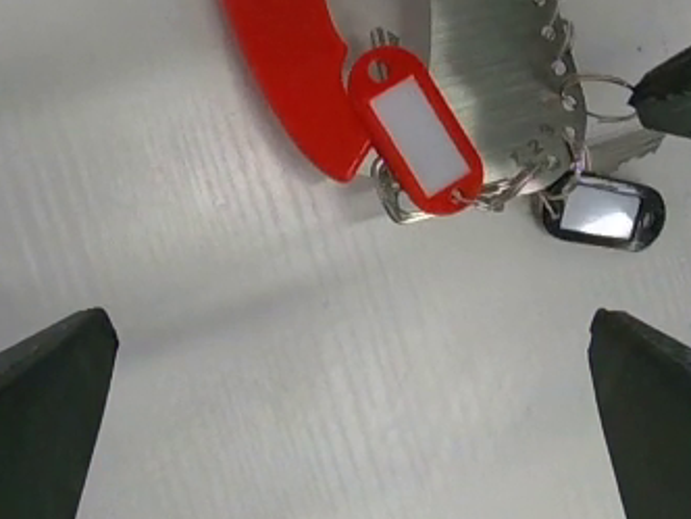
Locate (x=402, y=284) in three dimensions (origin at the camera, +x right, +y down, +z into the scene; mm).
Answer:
(17, 7, 241)

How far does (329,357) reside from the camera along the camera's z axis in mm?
236

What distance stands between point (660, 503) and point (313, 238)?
13.3 cm

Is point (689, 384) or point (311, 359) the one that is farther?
point (311, 359)

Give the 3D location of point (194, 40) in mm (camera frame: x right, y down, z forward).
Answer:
(-40, -58, 217)

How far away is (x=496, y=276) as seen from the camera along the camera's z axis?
0.250 m

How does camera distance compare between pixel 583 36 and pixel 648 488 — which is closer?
pixel 648 488

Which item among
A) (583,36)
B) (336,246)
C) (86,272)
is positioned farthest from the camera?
(583,36)

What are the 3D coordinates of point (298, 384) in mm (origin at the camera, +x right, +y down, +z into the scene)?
(-13, 35, 233)

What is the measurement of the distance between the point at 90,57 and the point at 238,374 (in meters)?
0.093

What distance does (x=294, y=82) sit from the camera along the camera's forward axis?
22.0cm

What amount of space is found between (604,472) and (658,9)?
152 mm

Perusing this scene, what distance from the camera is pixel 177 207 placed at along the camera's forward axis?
8.62 inches

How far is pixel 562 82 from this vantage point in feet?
0.785

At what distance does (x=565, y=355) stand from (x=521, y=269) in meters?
0.032

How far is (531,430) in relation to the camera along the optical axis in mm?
259

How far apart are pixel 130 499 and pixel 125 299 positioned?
0.054 m

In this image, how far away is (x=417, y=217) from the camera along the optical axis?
237 mm

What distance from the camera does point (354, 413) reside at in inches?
9.43

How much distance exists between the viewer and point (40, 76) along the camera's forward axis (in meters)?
0.206

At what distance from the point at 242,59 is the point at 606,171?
0.397 ft

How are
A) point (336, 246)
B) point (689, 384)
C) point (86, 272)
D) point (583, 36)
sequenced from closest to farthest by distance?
1. point (689, 384)
2. point (86, 272)
3. point (336, 246)
4. point (583, 36)

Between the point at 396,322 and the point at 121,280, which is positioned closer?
the point at 121,280
